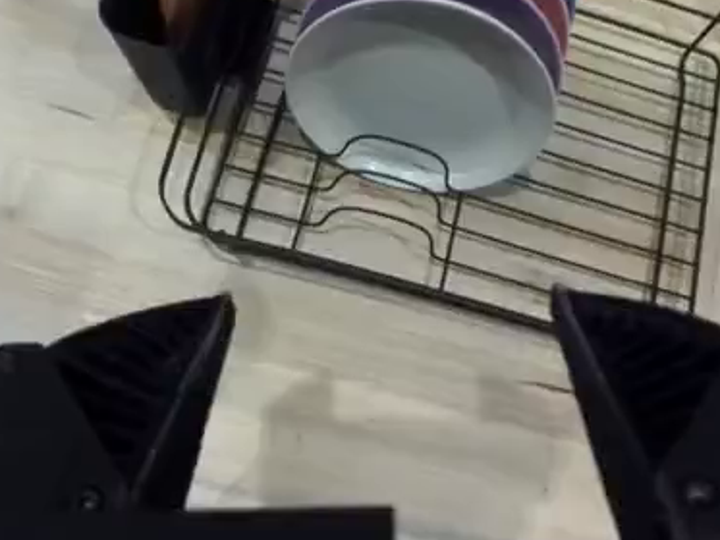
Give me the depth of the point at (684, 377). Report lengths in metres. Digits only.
0.152
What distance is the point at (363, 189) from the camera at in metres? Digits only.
0.527
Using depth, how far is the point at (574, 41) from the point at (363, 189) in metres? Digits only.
0.225
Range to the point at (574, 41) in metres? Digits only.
0.577
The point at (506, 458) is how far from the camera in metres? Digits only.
0.499
